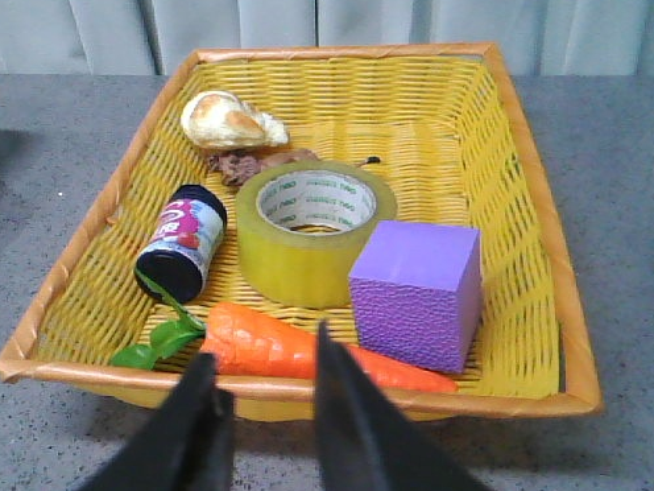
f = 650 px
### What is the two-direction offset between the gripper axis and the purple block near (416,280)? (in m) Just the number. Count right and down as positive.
[0.079, 0.080]

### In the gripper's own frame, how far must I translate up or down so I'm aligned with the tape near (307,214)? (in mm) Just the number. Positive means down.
100

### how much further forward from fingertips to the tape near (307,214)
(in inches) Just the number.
14.4

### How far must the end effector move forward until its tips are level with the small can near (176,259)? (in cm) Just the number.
28.1

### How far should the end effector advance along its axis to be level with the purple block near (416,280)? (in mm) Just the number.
213

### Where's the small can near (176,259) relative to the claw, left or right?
left

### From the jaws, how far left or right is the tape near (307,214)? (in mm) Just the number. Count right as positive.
32

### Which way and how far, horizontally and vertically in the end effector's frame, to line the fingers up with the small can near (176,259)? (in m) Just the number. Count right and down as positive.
[-0.058, 0.099]

